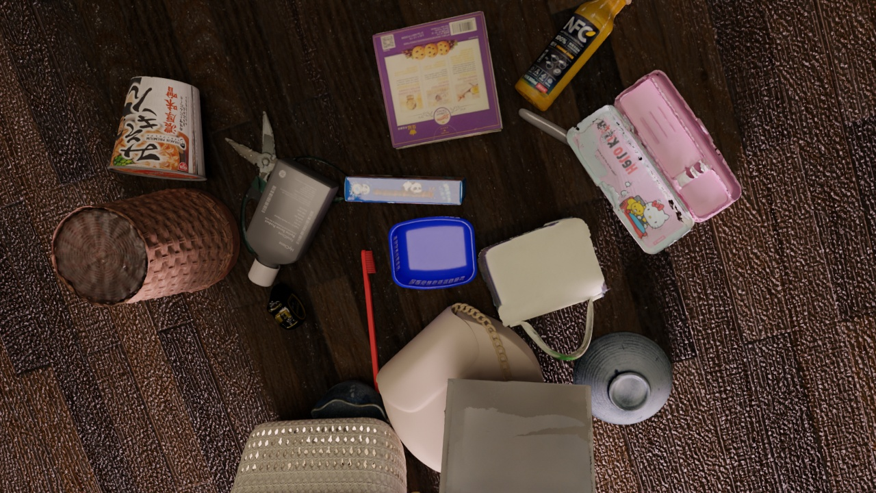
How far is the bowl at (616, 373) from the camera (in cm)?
85.6
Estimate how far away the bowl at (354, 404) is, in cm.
89.7
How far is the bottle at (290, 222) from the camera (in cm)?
86.8
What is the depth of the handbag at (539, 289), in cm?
83.2
